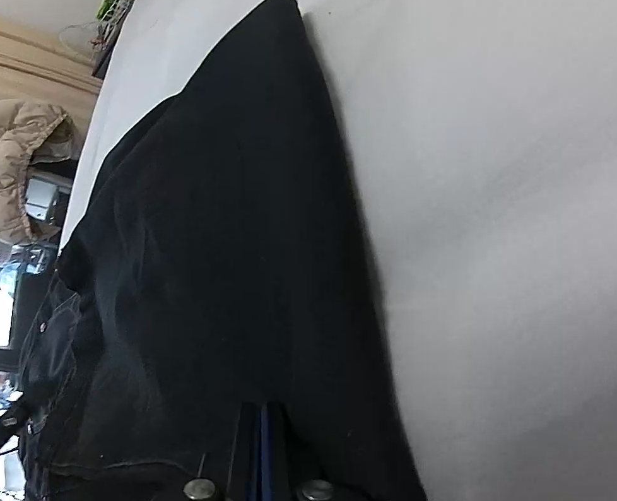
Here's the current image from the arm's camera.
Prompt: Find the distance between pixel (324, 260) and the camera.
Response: 10.8cm

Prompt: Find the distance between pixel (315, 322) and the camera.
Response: 10.5cm

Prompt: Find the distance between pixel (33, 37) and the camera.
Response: 140.3cm

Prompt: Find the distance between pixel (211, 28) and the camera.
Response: 26.0cm

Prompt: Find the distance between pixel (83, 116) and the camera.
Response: 142.4cm

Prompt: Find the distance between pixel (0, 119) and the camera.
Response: 100.1cm

